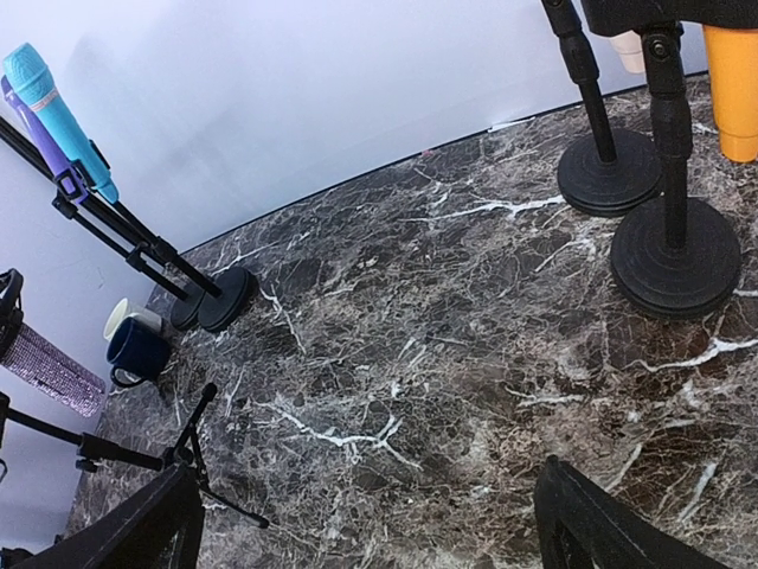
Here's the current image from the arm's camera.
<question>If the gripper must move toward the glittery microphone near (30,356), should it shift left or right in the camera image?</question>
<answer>left</answer>
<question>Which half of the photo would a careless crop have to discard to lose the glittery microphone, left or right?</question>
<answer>left</answer>
